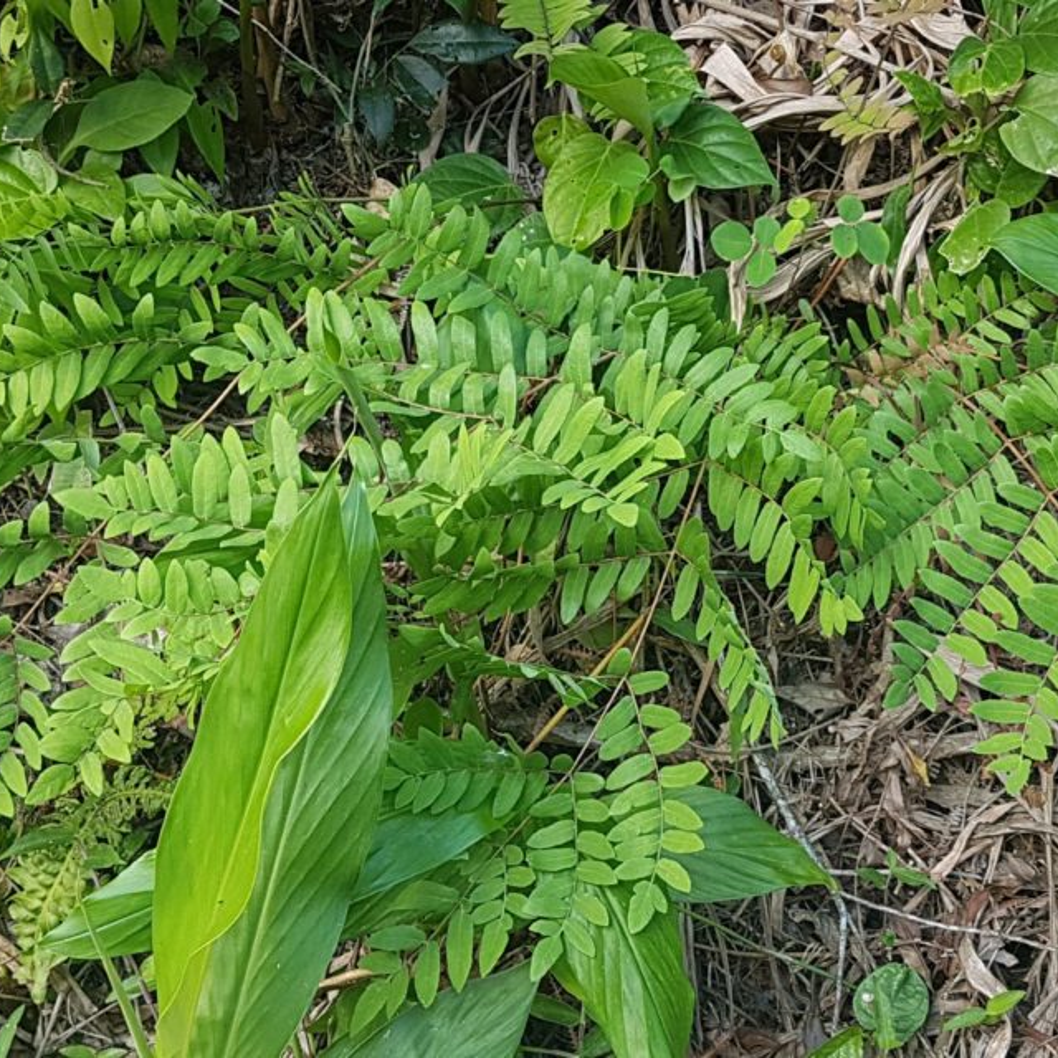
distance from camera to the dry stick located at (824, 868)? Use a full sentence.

Measured from the camera, the dry stick located at (824, 868) is 127.5 centimeters away.

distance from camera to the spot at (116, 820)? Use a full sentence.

Measured from the camera, the spot at (116, 820) is 121.4 centimeters away.

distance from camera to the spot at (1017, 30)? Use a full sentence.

Measured from the camera, the spot at (1017, 30) is 133.0 centimeters away.

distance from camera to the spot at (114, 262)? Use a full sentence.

Measured from the camera, the spot at (114, 262) is 128.2 centimeters away.

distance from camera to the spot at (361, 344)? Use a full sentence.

Measured from the camera, the spot at (361, 344) is 120.4 centimeters away.

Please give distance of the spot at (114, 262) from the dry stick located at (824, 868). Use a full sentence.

distance from the spot at (114, 262) to the dry stick located at (824, 868) is roughly 77.4 centimeters

